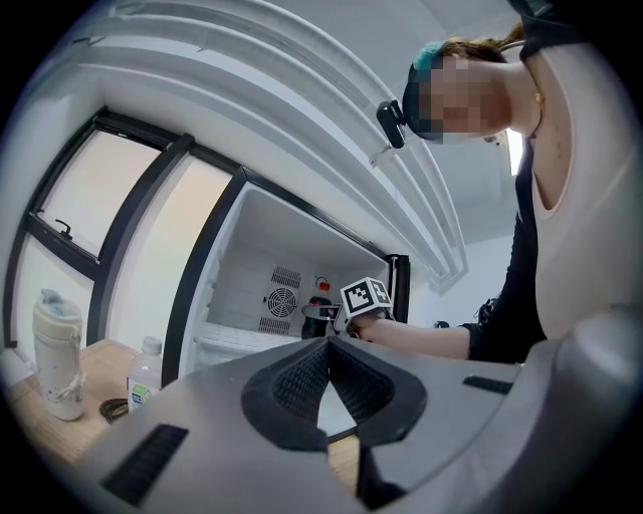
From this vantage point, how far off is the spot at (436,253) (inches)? I'd say 69.2 inches.
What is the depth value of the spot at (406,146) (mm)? 687 millimetres or so.
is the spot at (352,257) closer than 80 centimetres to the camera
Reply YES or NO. YES
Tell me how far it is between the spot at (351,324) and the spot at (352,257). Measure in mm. It comes to 159 millimetres.
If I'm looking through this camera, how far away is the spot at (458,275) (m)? 2.076 metres or so.
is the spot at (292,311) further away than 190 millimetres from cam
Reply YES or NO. YES
